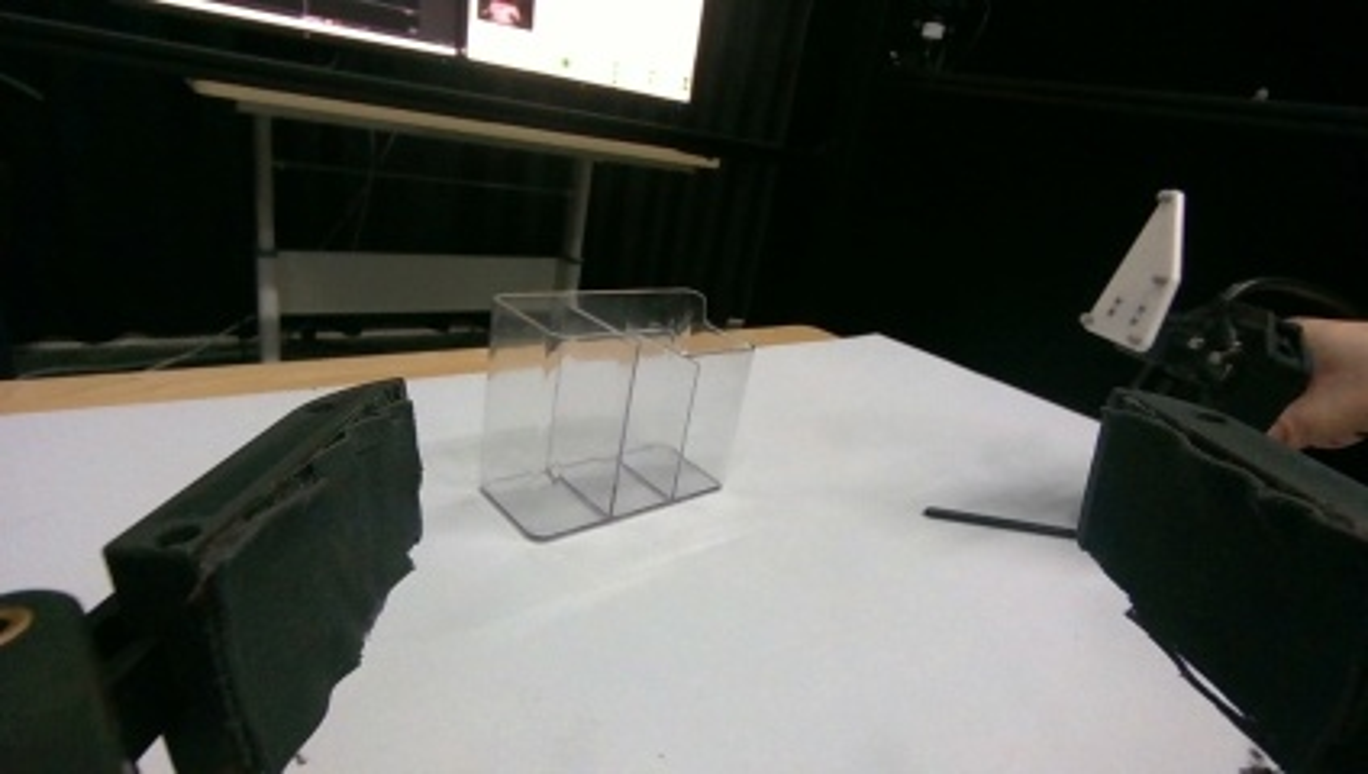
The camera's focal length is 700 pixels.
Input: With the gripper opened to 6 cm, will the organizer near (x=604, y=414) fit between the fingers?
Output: no
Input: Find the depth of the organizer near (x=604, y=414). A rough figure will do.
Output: approx. 32 cm
